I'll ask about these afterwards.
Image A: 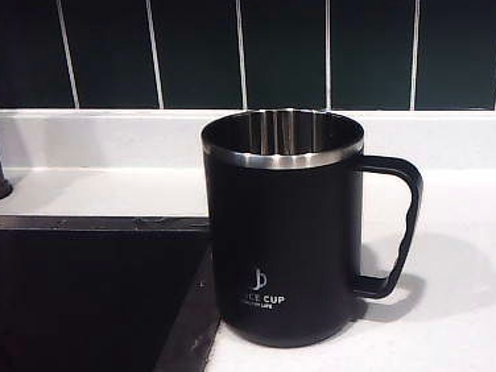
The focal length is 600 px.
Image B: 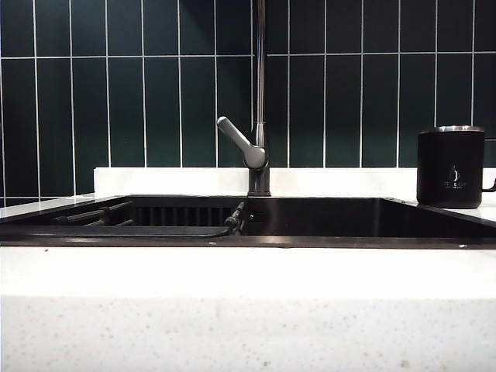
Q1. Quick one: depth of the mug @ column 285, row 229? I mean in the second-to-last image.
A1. 292 millimeters

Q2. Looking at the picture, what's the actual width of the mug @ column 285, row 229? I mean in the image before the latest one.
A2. 108 millimeters

